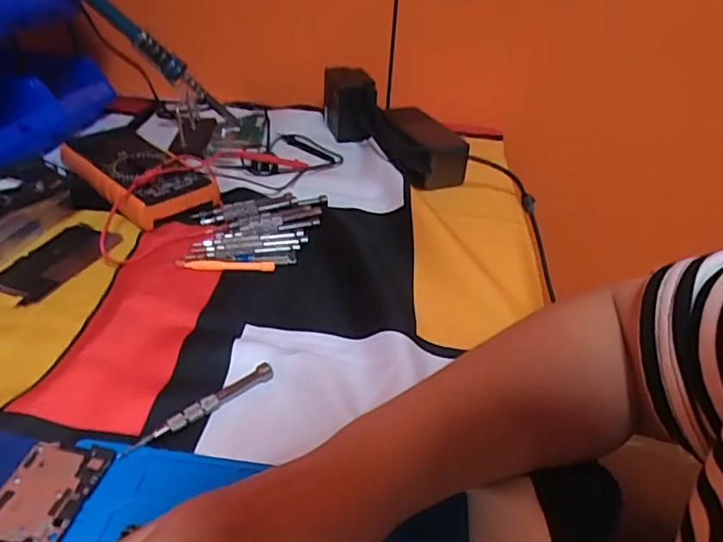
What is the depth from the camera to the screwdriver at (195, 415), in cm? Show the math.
Edge pixels: (119, 456), (272, 367)
True size across the view ≈ 11.1 cm
Apparent size = sqrt((272 - 119)^2 + (456 - 367)^2) = 177 px
Focal length ≈ 560 px
Distance from the camera = focal length * true size / apparent size = 560 * 11.1 / 177 = 35.1 cm
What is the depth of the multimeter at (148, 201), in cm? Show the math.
Edge pixels: (61, 147), (219, 201)
True size across the view ≈ 17.2 cm
Apparent size = sqrt((219 - 61)^2 + (201 - 147)^2) = 167 px
Distance from the camera = focal length * true size / apparent size = 560 * 17.2 / 167 = 57.7 cm
